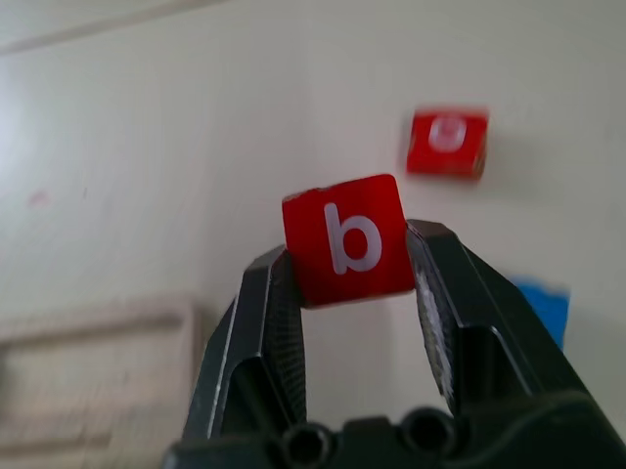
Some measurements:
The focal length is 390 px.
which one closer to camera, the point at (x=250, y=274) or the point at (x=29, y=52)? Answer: The point at (x=250, y=274)
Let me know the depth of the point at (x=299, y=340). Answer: ~9.6 cm
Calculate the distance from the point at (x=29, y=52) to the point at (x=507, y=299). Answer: ~27.0 cm
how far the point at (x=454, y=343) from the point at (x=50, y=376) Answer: ~14.8 cm
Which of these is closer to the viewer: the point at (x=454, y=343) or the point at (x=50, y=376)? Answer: The point at (x=454, y=343)
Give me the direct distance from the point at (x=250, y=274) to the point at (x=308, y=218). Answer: ~2.9 cm
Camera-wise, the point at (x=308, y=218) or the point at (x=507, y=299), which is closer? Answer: The point at (x=507, y=299)
